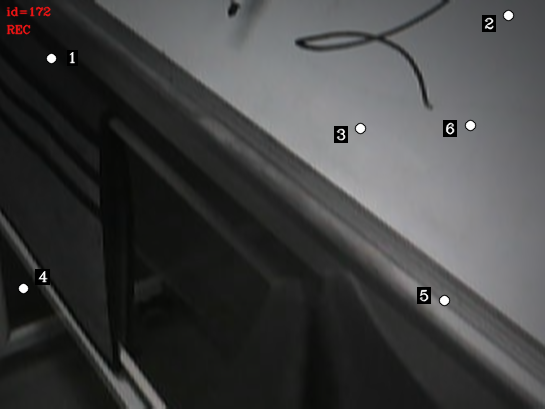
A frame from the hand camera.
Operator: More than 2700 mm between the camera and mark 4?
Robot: No.
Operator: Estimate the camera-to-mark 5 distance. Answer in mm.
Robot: 314
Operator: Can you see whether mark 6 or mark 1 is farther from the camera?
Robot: mark 1
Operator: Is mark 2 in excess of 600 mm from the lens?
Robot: No.
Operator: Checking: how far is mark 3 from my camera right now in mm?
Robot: 368
